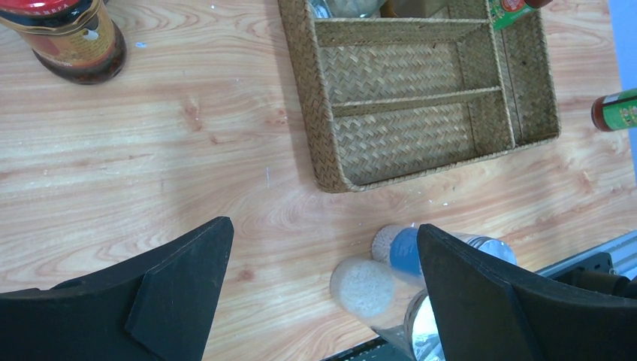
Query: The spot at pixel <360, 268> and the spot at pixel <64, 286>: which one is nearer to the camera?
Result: the spot at pixel <64, 286>
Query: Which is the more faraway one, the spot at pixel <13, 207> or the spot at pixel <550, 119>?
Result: the spot at pixel <550, 119>
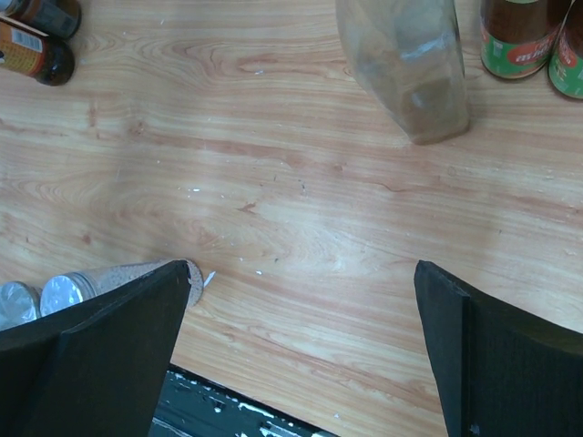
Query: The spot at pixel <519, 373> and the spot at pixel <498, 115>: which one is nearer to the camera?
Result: the spot at pixel <519, 373>
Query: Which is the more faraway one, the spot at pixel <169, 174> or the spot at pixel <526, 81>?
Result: the spot at pixel <169, 174>
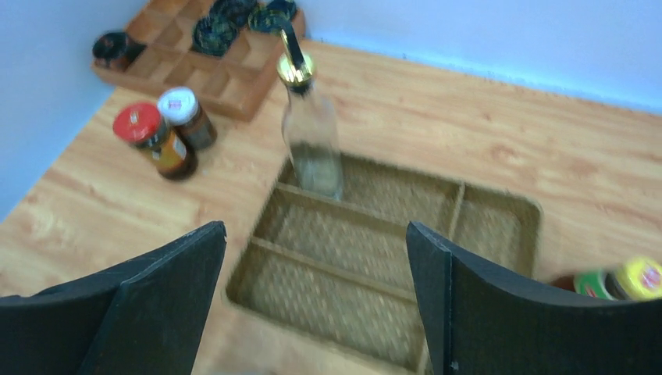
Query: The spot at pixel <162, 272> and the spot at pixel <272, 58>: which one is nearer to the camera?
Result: the spot at pixel <162, 272>
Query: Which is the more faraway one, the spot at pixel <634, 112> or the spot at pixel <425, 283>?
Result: the spot at pixel <634, 112>
